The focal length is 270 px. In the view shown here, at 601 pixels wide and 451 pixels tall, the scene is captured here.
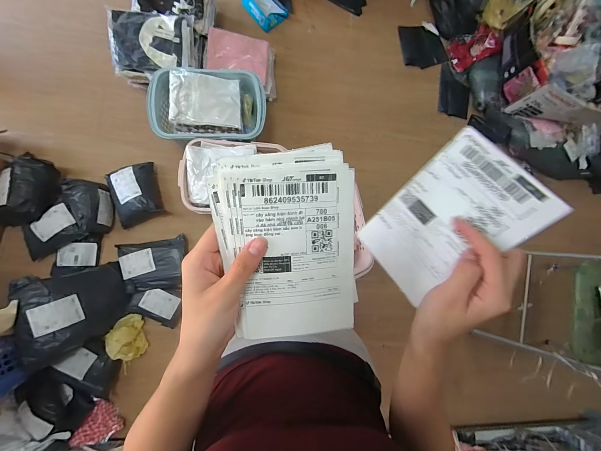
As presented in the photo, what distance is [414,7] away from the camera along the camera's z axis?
1508 mm

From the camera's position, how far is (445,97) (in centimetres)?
143.9

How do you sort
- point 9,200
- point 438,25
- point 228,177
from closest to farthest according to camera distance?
point 228,177
point 9,200
point 438,25

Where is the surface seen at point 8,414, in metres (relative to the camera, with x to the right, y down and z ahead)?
(-1.105, 0.715, 1.026)

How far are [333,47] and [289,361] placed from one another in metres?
1.60

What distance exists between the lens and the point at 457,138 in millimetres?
246

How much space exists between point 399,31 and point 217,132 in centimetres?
117.7

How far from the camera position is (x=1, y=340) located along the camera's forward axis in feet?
2.98

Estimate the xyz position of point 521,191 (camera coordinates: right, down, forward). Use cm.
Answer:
(18.3, -2.8, 22.4)

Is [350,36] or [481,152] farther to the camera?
[350,36]

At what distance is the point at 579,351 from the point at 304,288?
1.36 m

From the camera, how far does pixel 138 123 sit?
4.359 ft

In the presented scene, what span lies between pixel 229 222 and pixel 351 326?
0.499ft

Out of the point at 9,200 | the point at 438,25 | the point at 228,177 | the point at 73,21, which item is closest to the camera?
the point at 228,177

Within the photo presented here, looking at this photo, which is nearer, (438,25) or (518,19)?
(518,19)

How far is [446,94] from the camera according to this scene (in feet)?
4.78

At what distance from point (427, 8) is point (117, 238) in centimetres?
200.5

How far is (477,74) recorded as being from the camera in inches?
58.29

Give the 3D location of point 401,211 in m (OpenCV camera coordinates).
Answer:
(0.106, -0.015, 0.286)

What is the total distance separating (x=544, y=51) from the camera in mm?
1176

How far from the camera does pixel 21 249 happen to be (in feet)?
4.08

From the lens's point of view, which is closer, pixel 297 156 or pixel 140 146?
pixel 297 156

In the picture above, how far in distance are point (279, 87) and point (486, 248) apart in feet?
4.41
